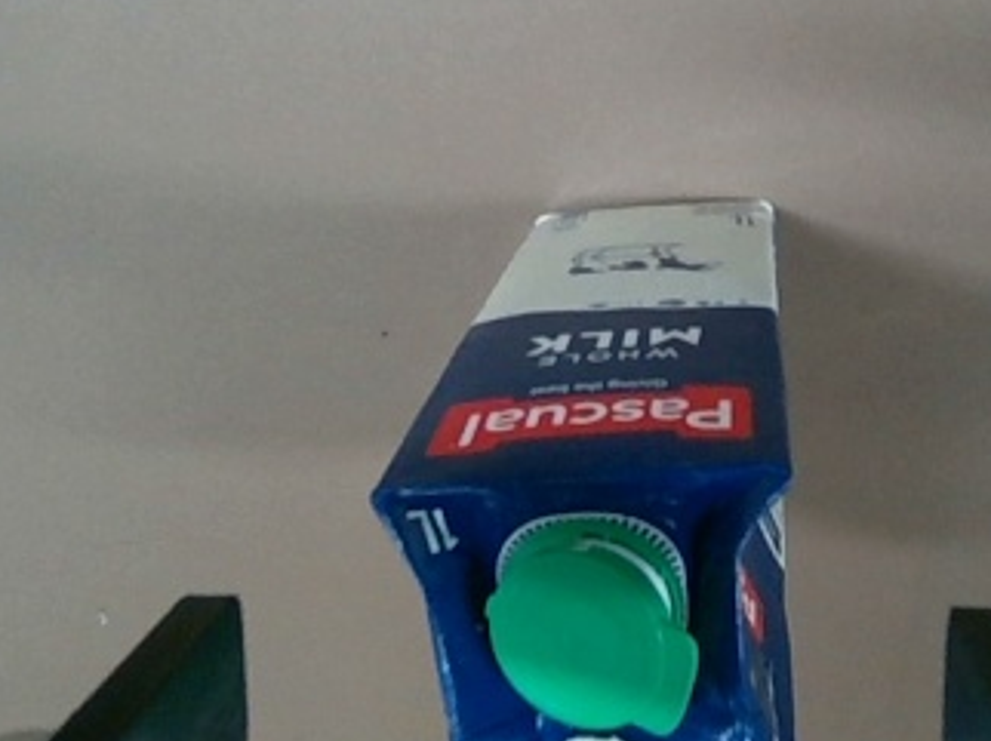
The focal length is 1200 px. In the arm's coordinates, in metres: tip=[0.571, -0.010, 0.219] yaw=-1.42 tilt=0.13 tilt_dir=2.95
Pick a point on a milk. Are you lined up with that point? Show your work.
Milk: pixel (598, 536)
Spot straight below the gripper: (606, 617)
Gap right in the picture ≈ -0.002 m
Gap up in the picture ≈ 0.009 m
Picture right, in the arm's axes = (cos(yaw), sin(yaw)) = (cos(-1.42), sin(-1.42)) = (0.150, -0.989)
Picture up, in the arm's axes = (-sin(yaw), cos(yaw)) = (0.989, 0.150)
Move = gap right × picture right + gap up × picture up = -0.002 × (0.150, -0.989) + 0.009 × (0.989, 0.150) = (0.009, 0.003) m
New position = tip + move = (0.571, -0.010) + (0.009, 0.003) = (0.580, -0.007) m
Length of the move = √(0.009² + 0.003²) = 0.009 m
Lined up (within 0.02 m)? 0.009 < 0.02, so yes
